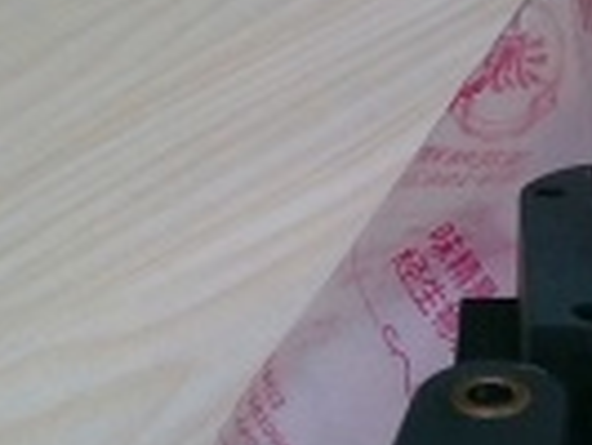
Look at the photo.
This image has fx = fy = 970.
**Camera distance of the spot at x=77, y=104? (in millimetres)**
324 mm

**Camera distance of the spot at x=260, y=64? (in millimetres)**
332 mm

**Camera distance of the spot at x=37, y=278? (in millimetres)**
280 mm

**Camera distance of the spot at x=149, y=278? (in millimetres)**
277 mm

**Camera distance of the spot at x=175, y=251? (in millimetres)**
283 mm

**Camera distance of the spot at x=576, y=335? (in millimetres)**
79 mm

